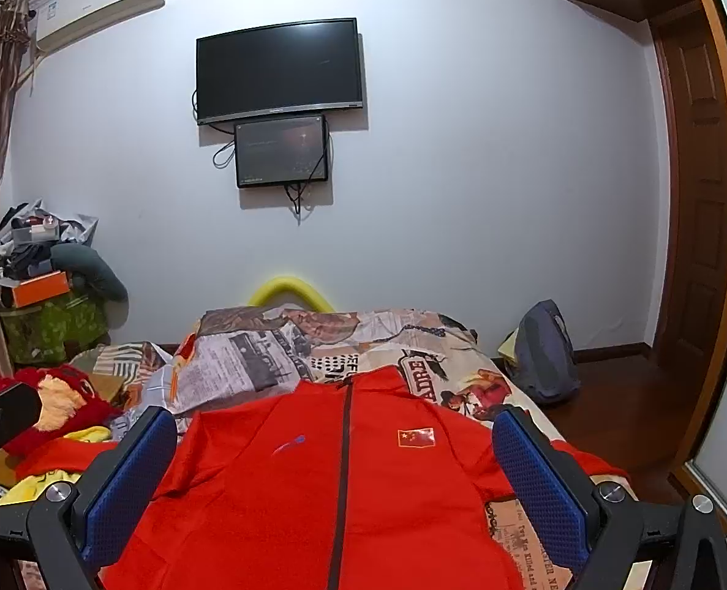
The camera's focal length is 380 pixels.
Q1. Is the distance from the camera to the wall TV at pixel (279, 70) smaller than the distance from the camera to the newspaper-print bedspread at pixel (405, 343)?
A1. No

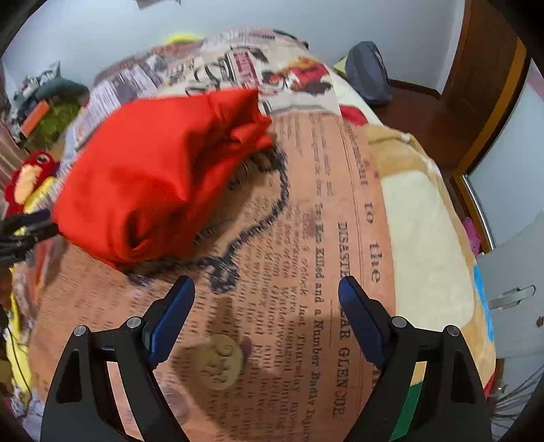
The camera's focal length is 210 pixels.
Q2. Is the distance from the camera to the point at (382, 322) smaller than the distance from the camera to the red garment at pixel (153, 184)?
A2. Yes

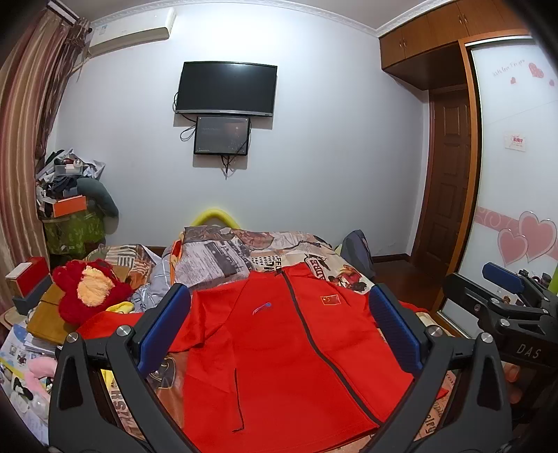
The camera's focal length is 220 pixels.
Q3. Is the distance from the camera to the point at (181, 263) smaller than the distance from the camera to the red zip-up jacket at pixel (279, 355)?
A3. No

